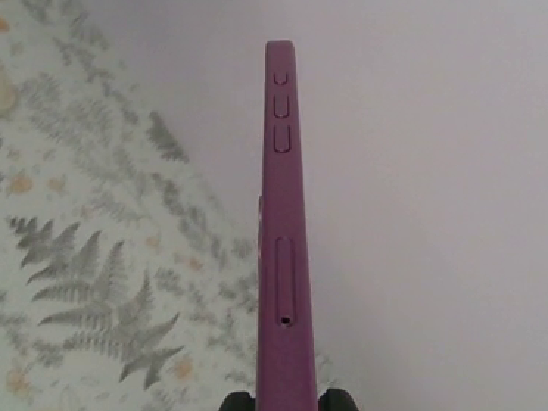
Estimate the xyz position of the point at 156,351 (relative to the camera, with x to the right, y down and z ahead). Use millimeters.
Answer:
(-86, 107, 466)

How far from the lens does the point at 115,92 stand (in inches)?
23.18

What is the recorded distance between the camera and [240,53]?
1.770 feet

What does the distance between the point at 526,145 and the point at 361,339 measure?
0.223 meters

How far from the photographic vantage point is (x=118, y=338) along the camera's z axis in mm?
453

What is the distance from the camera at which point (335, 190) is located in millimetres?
524

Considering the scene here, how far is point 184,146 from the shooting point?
605 millimetres

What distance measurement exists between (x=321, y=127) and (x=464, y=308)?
7.16 inches

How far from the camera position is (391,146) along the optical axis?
0.485 m

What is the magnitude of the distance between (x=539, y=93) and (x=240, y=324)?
0.957 ft

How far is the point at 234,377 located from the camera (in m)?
0.498

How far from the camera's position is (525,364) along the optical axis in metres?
0.471

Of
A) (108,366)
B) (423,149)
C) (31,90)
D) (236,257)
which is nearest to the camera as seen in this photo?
(108,366)

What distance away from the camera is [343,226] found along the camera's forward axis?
0.529 metres

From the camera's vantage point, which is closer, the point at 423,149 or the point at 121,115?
the point at 423,149

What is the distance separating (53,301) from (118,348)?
56mm

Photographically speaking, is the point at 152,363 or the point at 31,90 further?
the point at 31,90

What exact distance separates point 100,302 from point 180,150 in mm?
189

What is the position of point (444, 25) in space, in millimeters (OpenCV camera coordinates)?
(118, -124, 436)

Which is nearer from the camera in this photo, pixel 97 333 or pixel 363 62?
pixel 97 333

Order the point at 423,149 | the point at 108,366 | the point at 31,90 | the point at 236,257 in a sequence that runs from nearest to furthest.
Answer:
the point at 108,366
the point at 423,149
the point at 31,90
the point at 236,257

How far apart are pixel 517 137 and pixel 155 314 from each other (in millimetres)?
292

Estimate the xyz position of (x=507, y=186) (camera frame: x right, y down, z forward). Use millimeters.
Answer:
(164, -13, 442)
